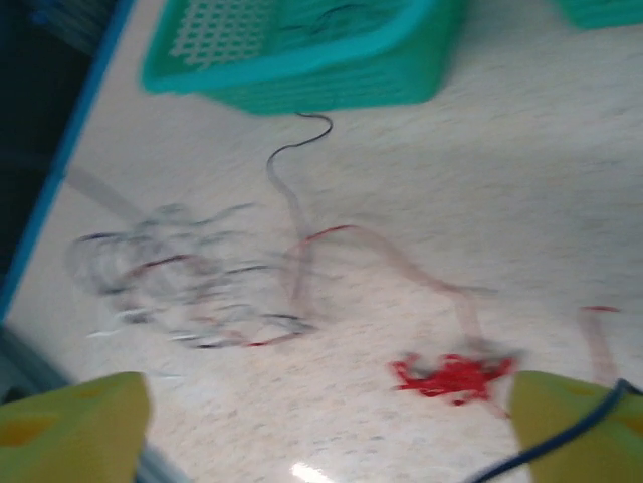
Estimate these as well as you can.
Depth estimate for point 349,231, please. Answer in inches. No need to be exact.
12in.
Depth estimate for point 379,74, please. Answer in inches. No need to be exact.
10in.
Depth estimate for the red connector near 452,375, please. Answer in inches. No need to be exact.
9in.
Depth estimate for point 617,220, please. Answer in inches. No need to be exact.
8in.
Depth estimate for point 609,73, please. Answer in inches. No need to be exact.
9in.
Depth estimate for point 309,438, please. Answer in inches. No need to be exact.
11in.
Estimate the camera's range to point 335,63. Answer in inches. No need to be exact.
8in.
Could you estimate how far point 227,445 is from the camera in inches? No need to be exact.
12in.
